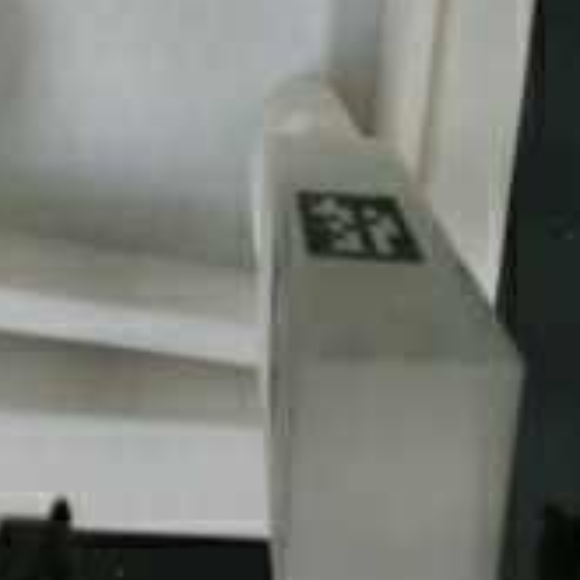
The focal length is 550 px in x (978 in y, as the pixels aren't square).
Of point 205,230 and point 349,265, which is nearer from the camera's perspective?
point 349,265

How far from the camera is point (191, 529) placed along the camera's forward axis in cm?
16.3

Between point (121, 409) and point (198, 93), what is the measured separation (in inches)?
2.23

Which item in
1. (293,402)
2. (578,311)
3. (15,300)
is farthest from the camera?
(578,311)

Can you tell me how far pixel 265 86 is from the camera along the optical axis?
0.166 metres

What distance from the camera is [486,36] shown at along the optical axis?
0.142 m

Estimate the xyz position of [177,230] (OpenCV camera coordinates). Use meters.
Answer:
(-0.035, -0.010, 0.170)

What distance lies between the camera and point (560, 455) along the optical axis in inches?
8.13

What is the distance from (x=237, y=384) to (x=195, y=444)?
0.052ft

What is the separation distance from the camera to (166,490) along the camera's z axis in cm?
15.9

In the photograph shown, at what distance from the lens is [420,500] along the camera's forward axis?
0.078m

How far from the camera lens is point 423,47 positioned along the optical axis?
14.3 cm

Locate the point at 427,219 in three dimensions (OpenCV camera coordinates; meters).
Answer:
(0.025, -0.007, 0.104)

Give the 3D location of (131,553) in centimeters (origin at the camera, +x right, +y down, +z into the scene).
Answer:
(-5.6, 5.3, 19.8)

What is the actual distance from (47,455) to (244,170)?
0.073 meters

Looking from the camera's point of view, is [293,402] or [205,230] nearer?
[293,402]

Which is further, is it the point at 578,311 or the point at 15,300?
the point at 578,311

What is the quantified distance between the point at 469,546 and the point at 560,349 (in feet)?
0.448

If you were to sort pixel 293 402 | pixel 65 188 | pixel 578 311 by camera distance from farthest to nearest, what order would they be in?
1. pixel 578 311
2. pixel 65 188
3. pixel 293 402

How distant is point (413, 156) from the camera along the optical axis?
0.487ft

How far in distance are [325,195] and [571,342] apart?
12.9cm

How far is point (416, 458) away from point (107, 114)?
0.392 feet

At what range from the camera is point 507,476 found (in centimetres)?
7.9
